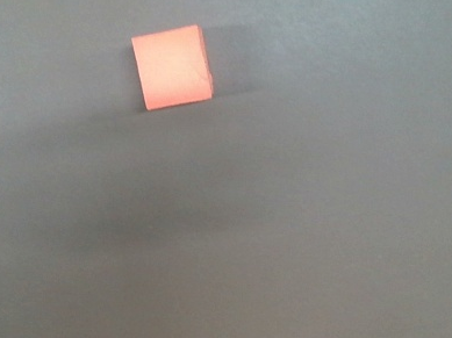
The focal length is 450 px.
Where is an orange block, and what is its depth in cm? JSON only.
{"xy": [171, 57], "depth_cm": 39.7}
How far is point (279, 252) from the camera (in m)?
0.503
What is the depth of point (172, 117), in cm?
46.6
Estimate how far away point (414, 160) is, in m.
0.457
